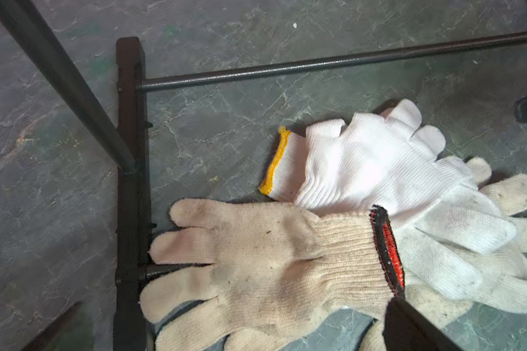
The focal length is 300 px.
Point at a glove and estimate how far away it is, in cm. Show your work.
Position in the image: (295, 264)
Edge pixels: (150, 282), (392, 293)
Apparent size = √((392 - 150)² + (293 - 282)²) = 242 px
Real size ≈ 18.7 cm
Depth = focal length · real size / apparent size = 300 · 18.7 / 242 = 23.2 cm
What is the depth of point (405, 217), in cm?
24.3
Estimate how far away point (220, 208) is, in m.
0.28
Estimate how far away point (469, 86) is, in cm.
36.2
